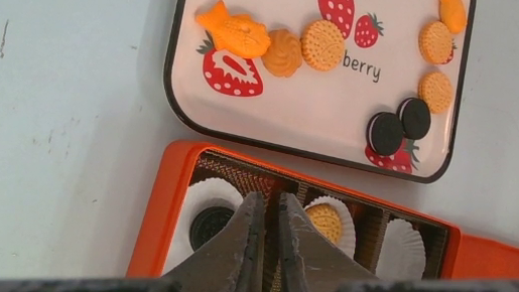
Q: When adding a border on one side to centre the orange box located at (159, 209), which side gets the border, left or right?
A: left
Q: If the cookies were removed, would the number of items to the left of the gripper, from the camera's view, go down?
A: no
